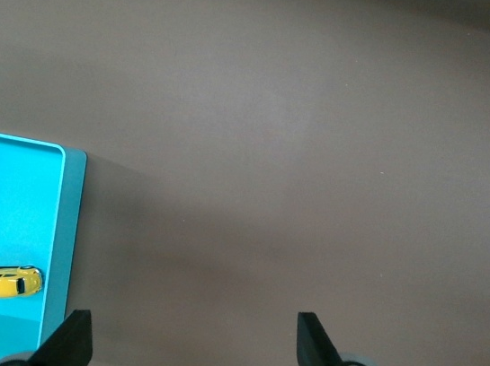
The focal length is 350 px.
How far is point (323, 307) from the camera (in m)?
0.585
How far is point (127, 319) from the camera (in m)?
0.590
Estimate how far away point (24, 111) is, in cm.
55.1
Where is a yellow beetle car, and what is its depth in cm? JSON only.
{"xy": [8, 281], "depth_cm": 54.2}
